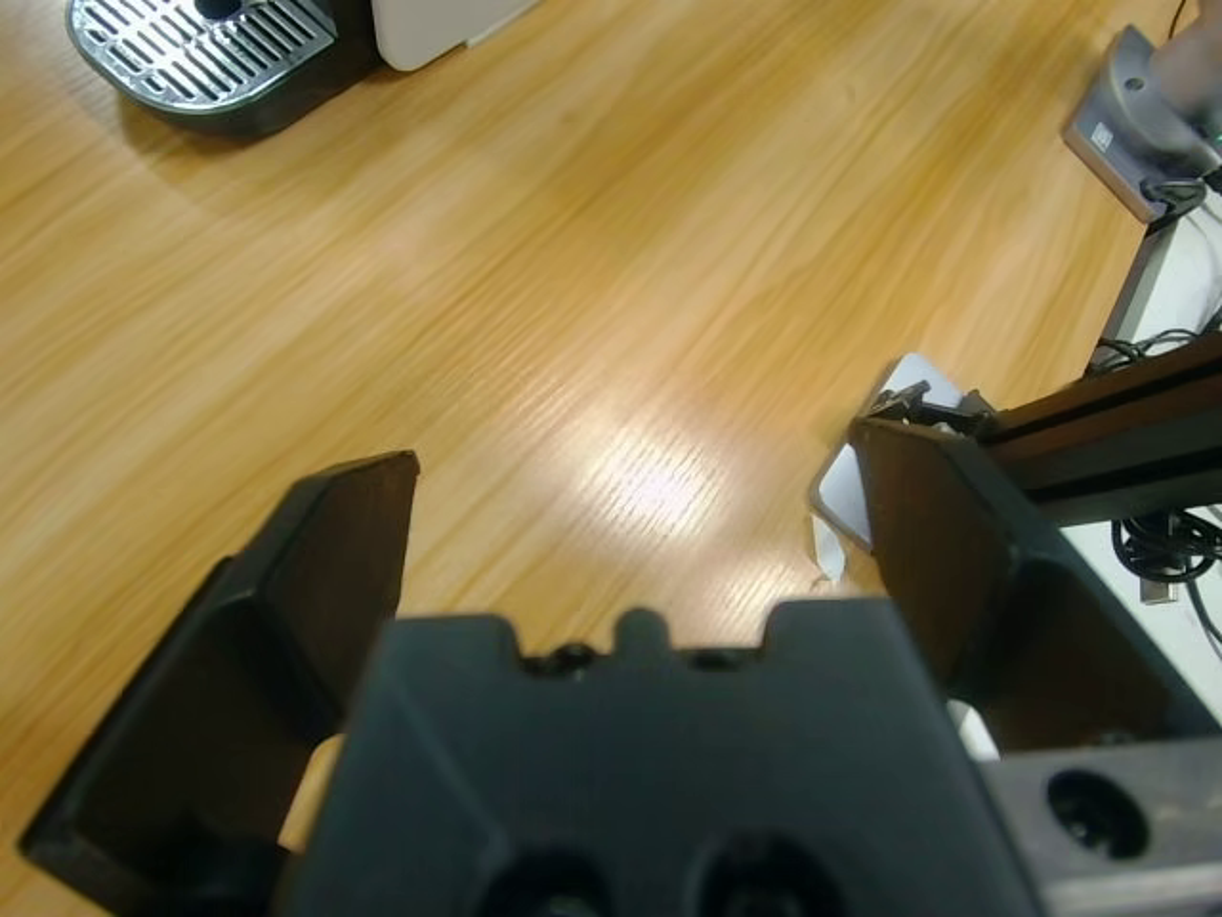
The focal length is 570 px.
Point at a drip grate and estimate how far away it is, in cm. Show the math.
Location: (203, 48)
Edge pixels: (84, 55), (314, 55)
Apparent size = 314 - 84 = 230 px
Real size ≈ 8.3 cm
Depth = focal length * real size / apparent size = 570 * 8.3 / 230 = 20.6 cm
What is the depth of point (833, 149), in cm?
33.0
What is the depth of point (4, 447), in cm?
19.0
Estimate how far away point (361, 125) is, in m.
0.250
